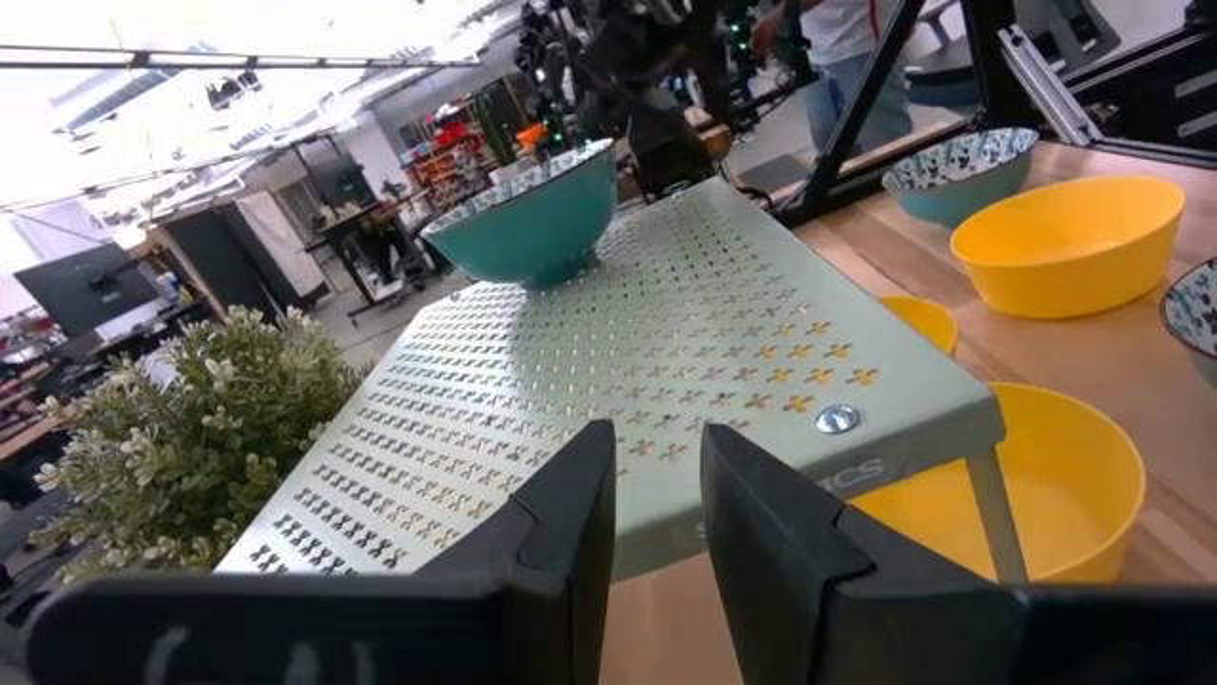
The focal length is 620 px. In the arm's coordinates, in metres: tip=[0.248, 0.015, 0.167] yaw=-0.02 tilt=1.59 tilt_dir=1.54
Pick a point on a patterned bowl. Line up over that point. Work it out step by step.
Patterned bowl: pixel (1181, 314)
Spot straight below the gripper: (705, 527)
Gap right in the image ≈ 0.217 m
Gap up in the image ≈ 0.171 m
Image right, in the arm's axes = (cos(yaw), sin(yaw)) = (cos(-0.02), sin(-0.02)) = (1.000, -0.020)
Image up, in the arm's axes = (-sin(yaw), cos(yaw)) = (0.020, 1.000)
Move = gap right · image right + gap up · image up = 0.217 · (1.000, -0.020) + 0.171 · (0.020, 1.000) = (0.220, 0.167) m
New position = tip + move = (0.248, 0.015) + (0.220, 0.167) = (0.468, 0.182) m
Distance to move = √(0.220² + 0.167²) = 0.276 m
Lined up to begin with (within 0.02 m)? 0.276 ≥ 0.02, so no
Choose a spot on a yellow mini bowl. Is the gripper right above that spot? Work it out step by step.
Yellow mini bowl: pixel (1079, 234)
Spot straight below the gripper: (705, 527)
Gap right in the image ≈ 0.276 m
Gap up in the image ≈ 0.322 m
Image right, in the arm's axes = (cos(yaw), sin(yaw)) = (cos(-0.02), sin(-0.02)) = (1.000, -0.020)
Image up, in the arm's axes = (-sin(yaw), cos(yaw)) = (0.020, 1.000)
Move = gap right · image right + gap up · image up = 0.276 · (1.000, -0.020) + 0.322 · (0.020, 1.000) = (0.282, 0.316) m
New position = tip + move = (0.248, 0.015) + (0.282, 0.316) = (0.530, 0.331) m
Distance to move = √(0.282² + 0.316²) = 0.424 m
Lined up (within 0.02 m)? 0.424 ≥ 0.02, so no
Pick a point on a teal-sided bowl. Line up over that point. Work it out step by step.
Teal-sided bowl: pixel (518, 236)
Spot straight below the gripper: (705, 527)
Gap right in the image ≈ -0.051 m
Gap up in the image ≈ 0.216 m
Image right, in the arm's axes = (cos(yaw), sin(yaw)) = (cos(-0.02), sin(-0.02)) = (1.000, -0.020)
Image up, in the arm's axes = (-sin(yaw), cos(yaw)) = (0.020, 1.000)
Move = gap right · image right + gap up · image up = -0.051 · (1.000, -0.020) + 0.216 · (0.020, 1.000) = (-0.047, 0.217) m
New position = tip + move = (0.248, 0.015) + (-0.047, 0.217) = (0.201, 0.232) m
Distance to move = √((-0.047)² + 0.217²) = 0.222 m
Lined up to begin with (within 0.02 m)? 0.222 ≥ 0.02, so no
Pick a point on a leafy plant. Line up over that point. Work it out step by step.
Leafy plant: pixel (187, 446)
Spot straight below the gripper: (705, 527)
Gap right in the image ≈ -0.245 m
Gap up in the image ≈ 0.177 m
Image right, in the arm's axes = (cos(yaw), sin(yaw)) = (cos(-0.02), sin(-0.02)) = (1.000, -0.020)
Image up, in the arm's axes = (-sin(yaw), cos(yaw)) = (0.020, 1.000)
Move = gap right · image right + gap up · image up = -0.245 · (1.000, -0.020) + 0.177 · (0.020, 1.000) = (-0.241, 0.182) m
New position = tip + move = (0.248, 0.015) + (-0.241, 0.182) = (0.007, 0.197) m
Distance to move = √((-0.241)² + 0.182²) = 0.302 m
Lined up to begin with (within 0.02 m)? 0.302 ≥ 0.02, so no
